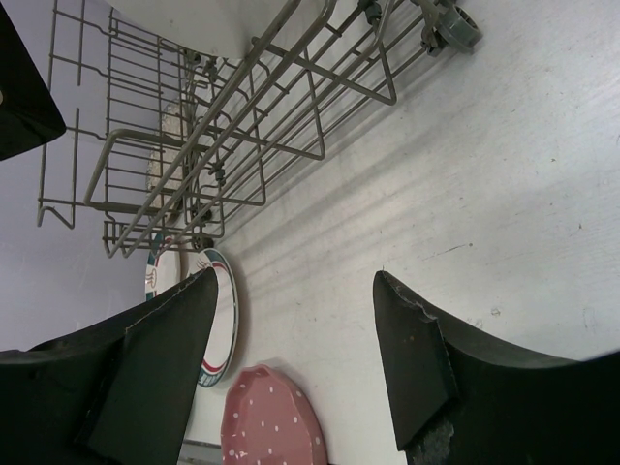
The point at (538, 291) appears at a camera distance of 23cm.
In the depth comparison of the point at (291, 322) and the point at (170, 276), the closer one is the point at (291, 322).
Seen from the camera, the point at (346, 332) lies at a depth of 35cm.
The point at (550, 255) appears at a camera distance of 22cm.
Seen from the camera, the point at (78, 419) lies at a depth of 6cm.
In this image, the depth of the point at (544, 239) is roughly 23cm.
